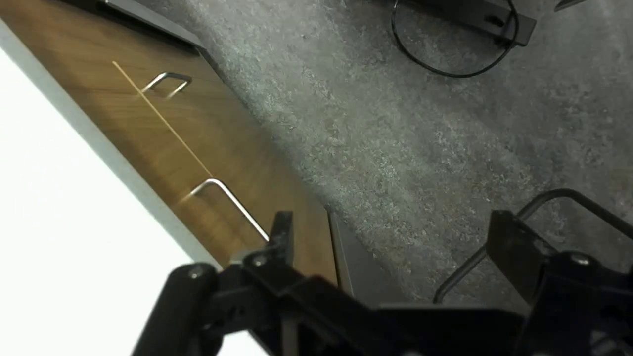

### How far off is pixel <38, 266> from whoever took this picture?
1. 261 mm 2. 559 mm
1. 261 mm

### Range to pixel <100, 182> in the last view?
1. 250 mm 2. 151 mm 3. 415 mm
1. 250 mm

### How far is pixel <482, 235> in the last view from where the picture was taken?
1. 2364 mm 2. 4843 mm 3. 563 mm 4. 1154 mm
4. 1154 mm

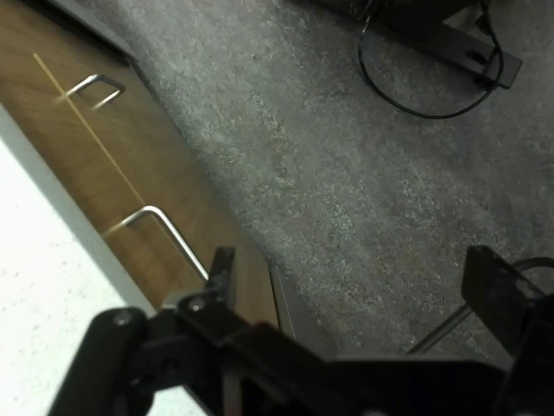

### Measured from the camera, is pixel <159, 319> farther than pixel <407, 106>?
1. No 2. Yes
1. No

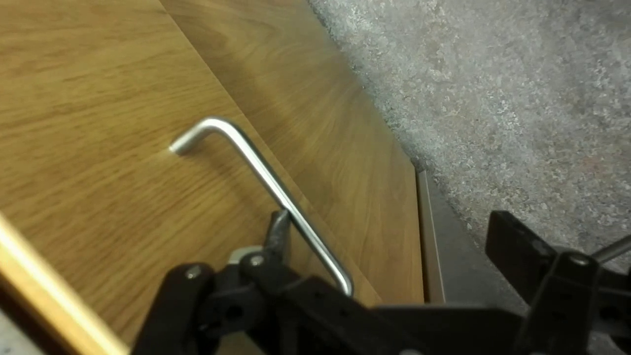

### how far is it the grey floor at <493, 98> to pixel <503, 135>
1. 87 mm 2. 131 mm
1. 87 mm

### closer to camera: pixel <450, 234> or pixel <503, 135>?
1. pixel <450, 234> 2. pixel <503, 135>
1. pixel <450, 234>

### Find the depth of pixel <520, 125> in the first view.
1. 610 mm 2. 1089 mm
2. 1089 mm

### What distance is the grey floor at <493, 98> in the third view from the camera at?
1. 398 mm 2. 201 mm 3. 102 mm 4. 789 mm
4. 789 mm

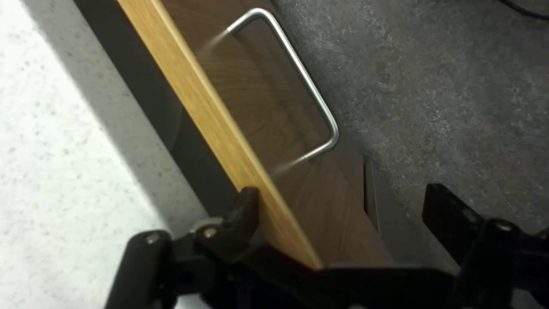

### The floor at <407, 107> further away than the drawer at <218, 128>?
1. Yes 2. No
1. Yes

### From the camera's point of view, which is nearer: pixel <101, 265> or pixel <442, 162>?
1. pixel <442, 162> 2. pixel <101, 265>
2. pixel <101, 265>

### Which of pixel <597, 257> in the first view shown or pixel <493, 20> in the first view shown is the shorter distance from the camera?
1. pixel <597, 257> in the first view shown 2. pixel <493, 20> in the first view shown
2. pixel <493, 20> in the first view shown

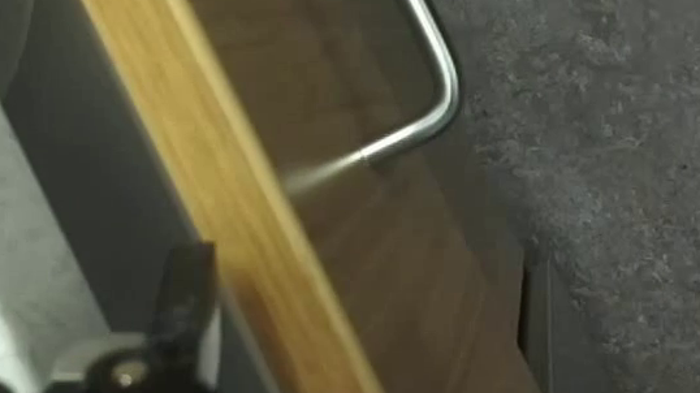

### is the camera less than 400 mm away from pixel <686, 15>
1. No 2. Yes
1. No

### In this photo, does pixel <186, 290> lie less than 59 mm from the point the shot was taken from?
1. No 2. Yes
1. No

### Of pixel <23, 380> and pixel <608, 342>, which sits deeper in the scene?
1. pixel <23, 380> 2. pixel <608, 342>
2. pixel <608, 342>

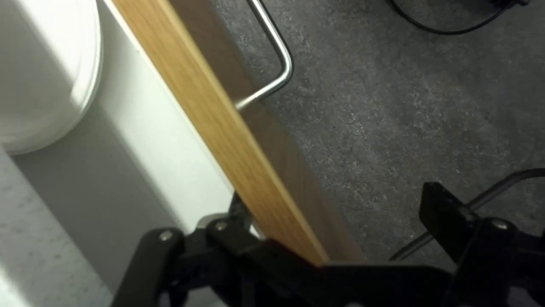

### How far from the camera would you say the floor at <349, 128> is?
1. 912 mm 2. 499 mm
1. 912 mm

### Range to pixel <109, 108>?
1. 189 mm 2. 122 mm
1. 189 mm

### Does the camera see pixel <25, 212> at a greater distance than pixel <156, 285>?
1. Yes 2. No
1. Yes

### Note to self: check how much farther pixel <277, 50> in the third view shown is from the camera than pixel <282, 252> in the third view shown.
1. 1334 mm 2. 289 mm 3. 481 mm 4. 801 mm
2. 289 mm

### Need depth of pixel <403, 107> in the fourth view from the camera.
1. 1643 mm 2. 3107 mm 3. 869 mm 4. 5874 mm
3. 869 mm

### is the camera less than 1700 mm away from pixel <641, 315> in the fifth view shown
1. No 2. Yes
2. Yes

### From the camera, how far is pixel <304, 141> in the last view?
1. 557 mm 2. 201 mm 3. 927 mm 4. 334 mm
3. 927 mm

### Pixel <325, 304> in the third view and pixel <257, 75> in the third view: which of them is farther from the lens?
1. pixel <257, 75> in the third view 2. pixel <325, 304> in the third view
1. pixel <257, 75> in the third view

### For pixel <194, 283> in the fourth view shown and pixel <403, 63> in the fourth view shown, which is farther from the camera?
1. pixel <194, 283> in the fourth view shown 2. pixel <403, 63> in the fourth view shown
2. pixel <403, 63> in the fourth view shown

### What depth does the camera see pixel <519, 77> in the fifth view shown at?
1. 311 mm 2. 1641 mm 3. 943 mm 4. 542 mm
3. 943 mm

